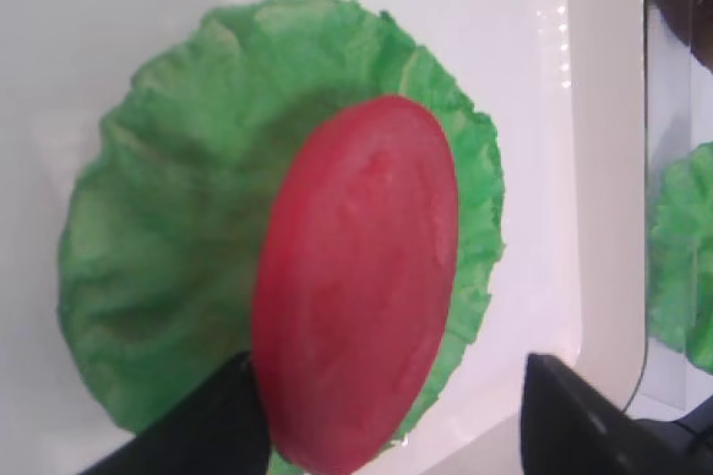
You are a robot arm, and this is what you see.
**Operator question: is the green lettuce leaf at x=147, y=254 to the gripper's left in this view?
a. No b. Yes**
b

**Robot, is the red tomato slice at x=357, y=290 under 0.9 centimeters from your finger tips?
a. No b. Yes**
a

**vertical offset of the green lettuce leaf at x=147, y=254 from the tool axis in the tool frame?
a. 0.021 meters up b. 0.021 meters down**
a

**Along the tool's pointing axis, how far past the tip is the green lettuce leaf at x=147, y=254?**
0.015 meters.

